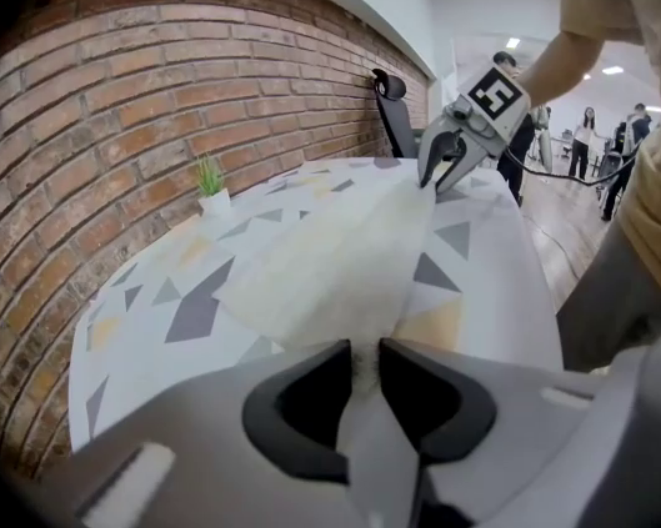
Question: camera to the surface at (415, 90) distance pls
Answer in millimetres. A rough figure will do.
Answer: 1305

Question: camera to the surface at (414, 305) distance pls
Answer in millimetres. A rough figure will do.
Answer: 131

Question: camera to the surface at (441, 83) distance pls
Answer in millimetres. A rough figure will do.
Answer: 1503

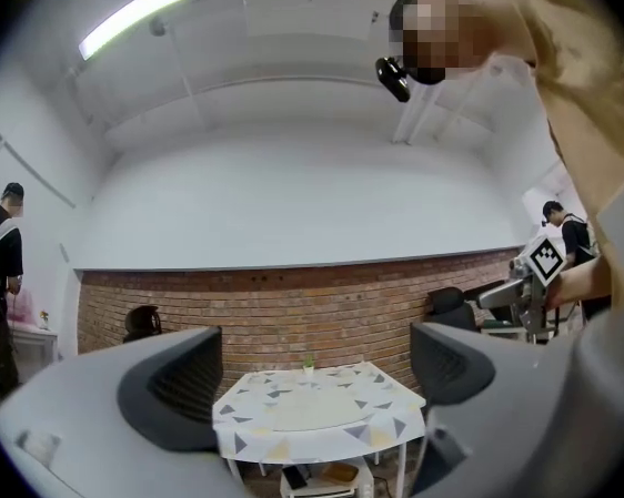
Question: camera to the surface at (423, 255) distance pls
Answer in millimetres. A rough figure will do.
Answer: 1100

Question: camera to the surface at (378, 239) distance pls
Answer in millimetres. A rough figure will do.
Answer: 1121

Question: camera to the surface at (410, 292) distance pls
Answer in millimetres. A rough figure will do.
Answer: 1128

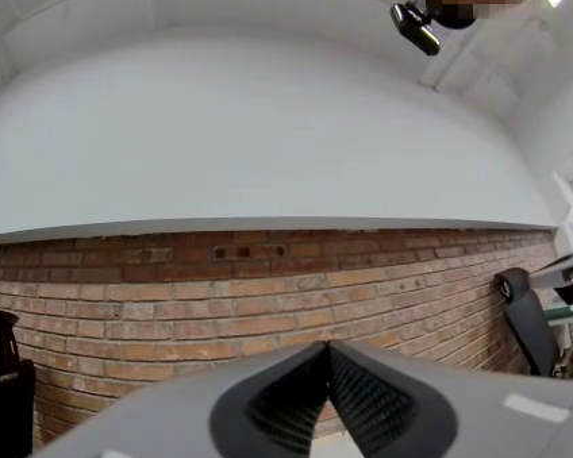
Question: camera to the surface at (331, 183) distance pls
Answer in millimetres. A rough figure will do.
Answer: 651

Question: camera to the surface at (265, 280) distance pls
Answer in millimetres. A rough figure will do.
Answer: 629

Question: camera to the surface at (139, 261) distance pls
Answer in millimetres. A rough figure will do.
Answer: 599

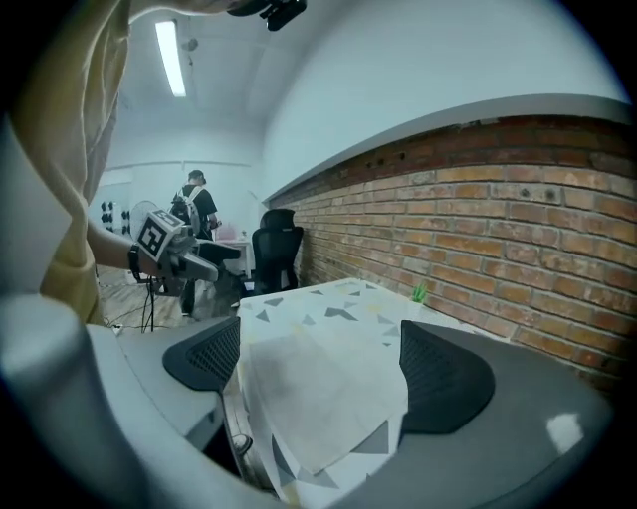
Question: camera to the surface at (298, 338) distance pls
Answer in millimetres. A rough figure will do.
Answer: 363

Question: camera to the surface at (447, 249) distance pls
Answer in millimetres. A rough figure will do.
Answer: 431

Question: camera to the surface at (291, 200) distance pls
Answer in millimetres. A rough figure will do.
Answer: 1690

